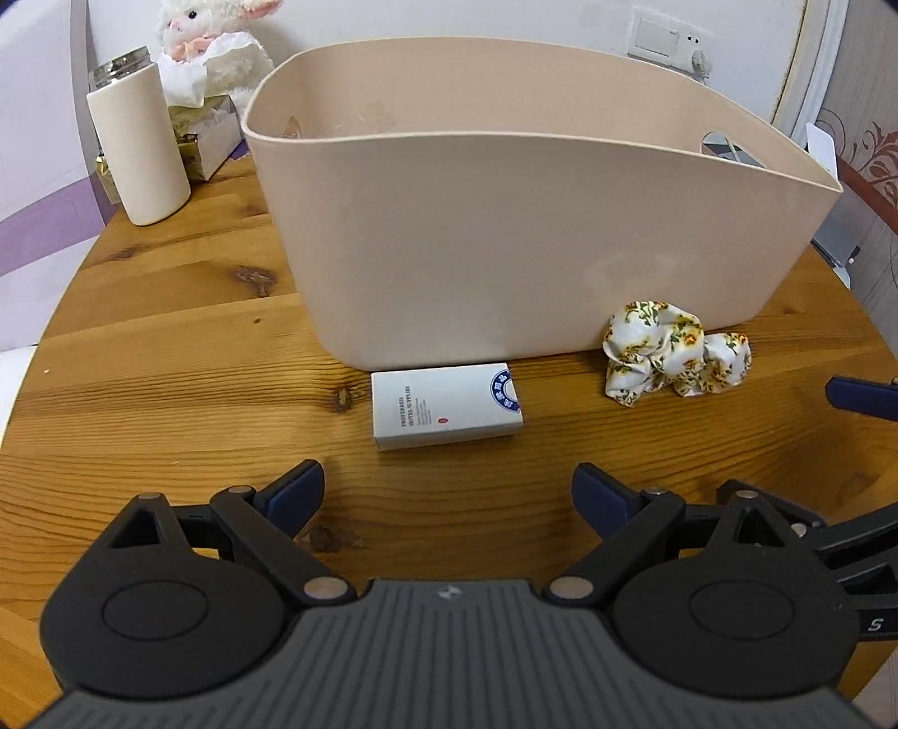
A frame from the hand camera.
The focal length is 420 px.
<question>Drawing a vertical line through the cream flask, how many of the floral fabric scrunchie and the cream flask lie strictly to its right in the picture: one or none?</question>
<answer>one</answer>
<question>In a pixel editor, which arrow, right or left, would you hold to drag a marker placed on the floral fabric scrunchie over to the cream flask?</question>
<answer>left</answer>
